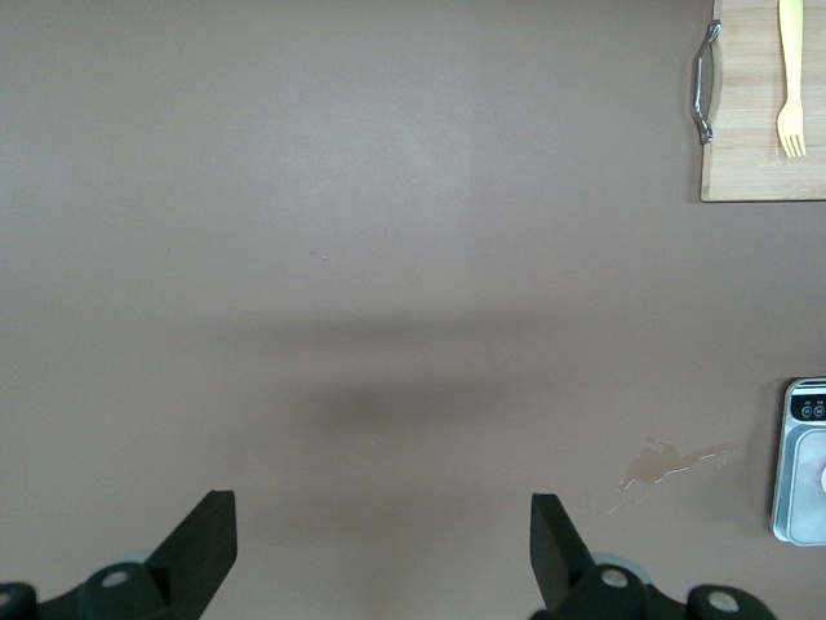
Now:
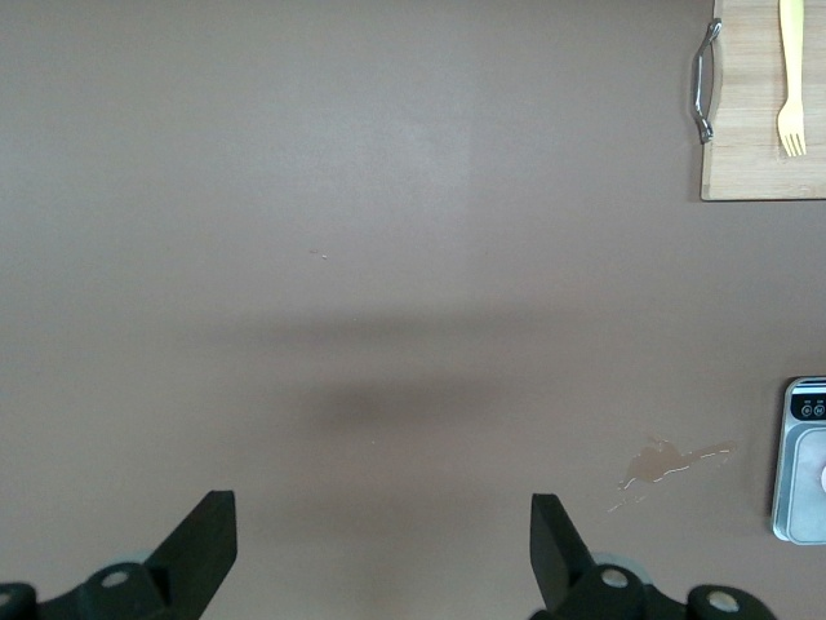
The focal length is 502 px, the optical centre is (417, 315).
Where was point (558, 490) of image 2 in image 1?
[558, 490]
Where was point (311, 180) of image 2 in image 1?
[312, 181]
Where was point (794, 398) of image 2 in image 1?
[794, 399]
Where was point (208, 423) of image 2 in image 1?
[209, 423]
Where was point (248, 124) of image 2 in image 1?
[249, 125]
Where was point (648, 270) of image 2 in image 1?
[648, 271]
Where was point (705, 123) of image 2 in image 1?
[704, 124]
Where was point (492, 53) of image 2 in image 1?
[492, 55]
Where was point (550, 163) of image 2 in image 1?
[550, 164]
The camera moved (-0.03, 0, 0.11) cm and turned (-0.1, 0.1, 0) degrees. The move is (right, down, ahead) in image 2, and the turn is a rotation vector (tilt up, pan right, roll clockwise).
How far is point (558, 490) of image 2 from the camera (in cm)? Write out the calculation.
Match in image 1: (558, 490)
Lens distortion: small
Corrected for the turn = (558, 490) rotated by (0.1, -0.1, 0) degrees = (557, 489)
Disparity in x = 557 - 558 = -1 px, too small to triangulate
Estimated depth: about 59.2 cm
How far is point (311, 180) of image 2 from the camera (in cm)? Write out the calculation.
Match in image 1: (312, 181)
Lens distortion: small
Corrected for the turn = (312, 181) rotated by (0.1, -0.1, 0) degrees = (311, 180)
Disparity in x = 311 - 311 = 0 px, too small to triangulate
Estimated depth: about 51.5 cm
